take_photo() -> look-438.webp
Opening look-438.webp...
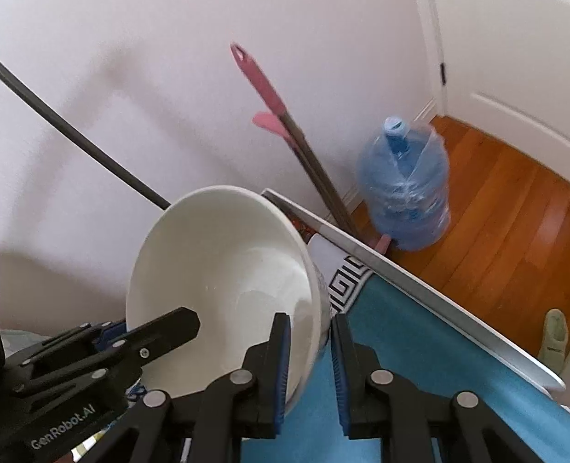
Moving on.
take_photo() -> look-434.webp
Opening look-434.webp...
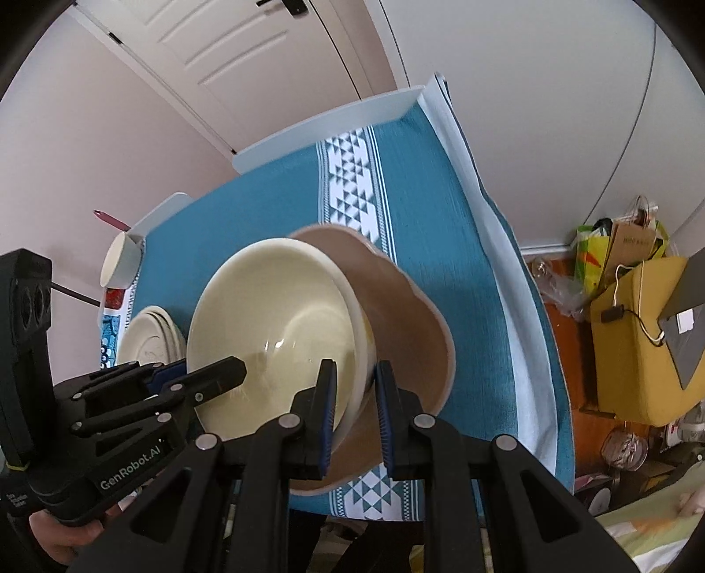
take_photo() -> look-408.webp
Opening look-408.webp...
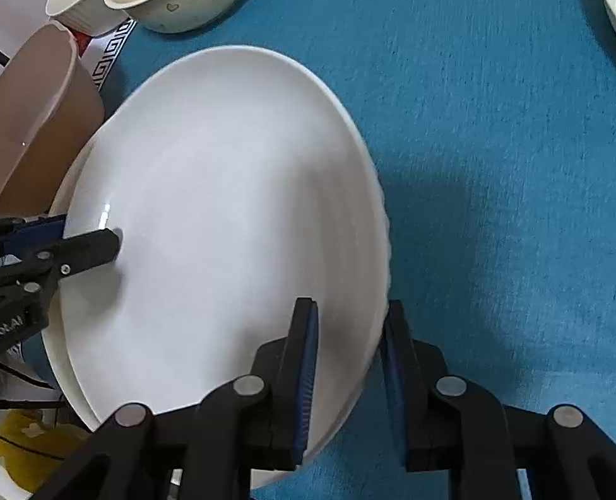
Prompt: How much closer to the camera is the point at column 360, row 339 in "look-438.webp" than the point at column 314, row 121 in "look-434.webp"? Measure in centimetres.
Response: 7.9 cm.

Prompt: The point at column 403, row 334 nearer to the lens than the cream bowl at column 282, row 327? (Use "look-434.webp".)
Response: Yes.

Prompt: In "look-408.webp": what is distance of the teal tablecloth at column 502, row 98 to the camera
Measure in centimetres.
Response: 14.9 cm.

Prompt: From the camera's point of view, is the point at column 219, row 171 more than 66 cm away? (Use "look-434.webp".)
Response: Yes.

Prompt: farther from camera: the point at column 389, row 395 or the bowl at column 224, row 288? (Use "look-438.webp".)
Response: The bowl at column 224, row 288.

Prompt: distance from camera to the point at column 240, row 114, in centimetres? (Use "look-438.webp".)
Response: 56.3 cm.

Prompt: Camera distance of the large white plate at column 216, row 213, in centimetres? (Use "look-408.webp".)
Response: 15.2 cm.

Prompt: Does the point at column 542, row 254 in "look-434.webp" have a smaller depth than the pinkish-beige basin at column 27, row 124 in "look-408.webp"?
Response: No.

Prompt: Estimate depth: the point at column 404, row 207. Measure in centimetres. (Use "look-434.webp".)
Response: 20.5 cm.

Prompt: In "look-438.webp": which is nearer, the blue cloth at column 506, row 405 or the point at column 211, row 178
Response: The blue cloth at column 506, row 405.

